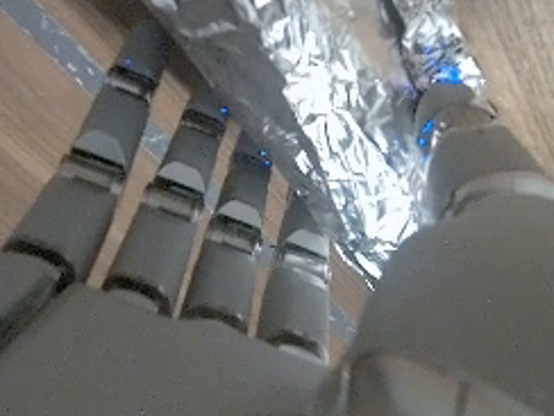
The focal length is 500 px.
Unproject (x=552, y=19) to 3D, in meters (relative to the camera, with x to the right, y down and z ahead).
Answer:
(0.059, -0.037, 0.109)

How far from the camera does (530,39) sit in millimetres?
113

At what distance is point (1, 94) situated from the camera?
0.608ft

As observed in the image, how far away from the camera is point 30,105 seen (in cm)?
18.5

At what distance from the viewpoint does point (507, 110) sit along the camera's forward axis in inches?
5.02

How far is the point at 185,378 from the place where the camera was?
0.065 m

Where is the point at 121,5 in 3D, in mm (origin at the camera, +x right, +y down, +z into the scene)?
(-45, -54, 142)

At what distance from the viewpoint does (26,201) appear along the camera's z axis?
235 millimetres

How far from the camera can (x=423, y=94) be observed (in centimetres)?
11.2

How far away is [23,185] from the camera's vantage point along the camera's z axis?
225 millimetres

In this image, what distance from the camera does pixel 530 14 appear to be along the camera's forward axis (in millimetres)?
109
